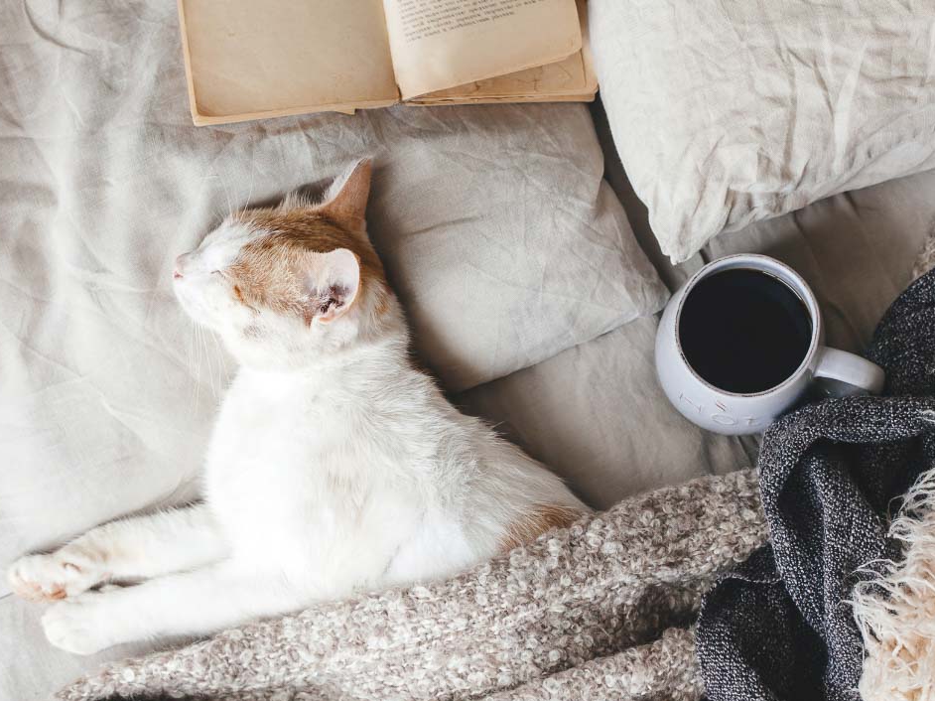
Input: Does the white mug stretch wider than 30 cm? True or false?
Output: false
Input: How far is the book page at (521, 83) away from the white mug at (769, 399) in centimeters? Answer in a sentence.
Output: It's about 23.6 cm.
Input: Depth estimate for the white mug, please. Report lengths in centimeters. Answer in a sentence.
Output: The depth is 48.7 cm.
